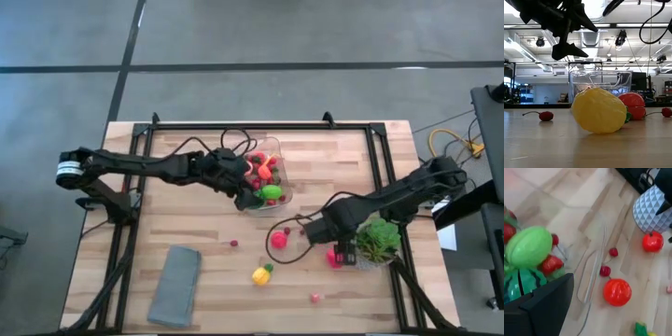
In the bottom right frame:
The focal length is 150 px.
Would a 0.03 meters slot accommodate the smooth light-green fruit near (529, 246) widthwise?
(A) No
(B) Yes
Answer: A
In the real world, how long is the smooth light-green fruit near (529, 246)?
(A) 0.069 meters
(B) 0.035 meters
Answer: A
